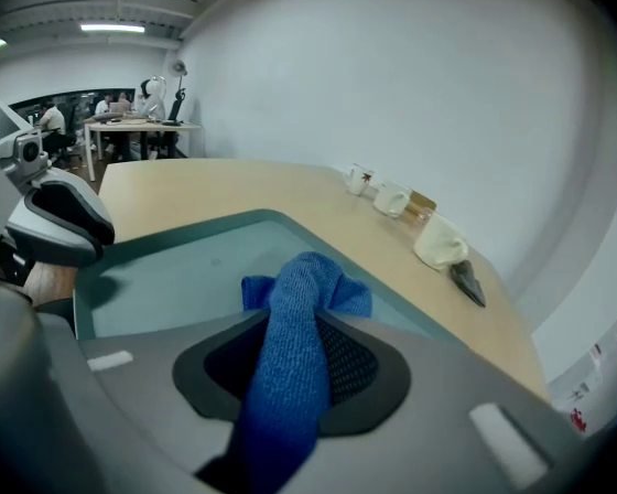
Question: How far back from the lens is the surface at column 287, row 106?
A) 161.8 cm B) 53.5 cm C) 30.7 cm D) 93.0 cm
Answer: D

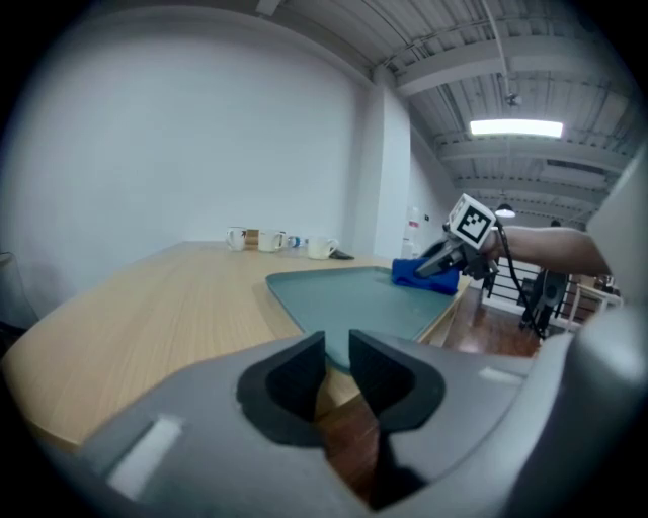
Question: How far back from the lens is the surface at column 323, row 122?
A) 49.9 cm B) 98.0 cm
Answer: B

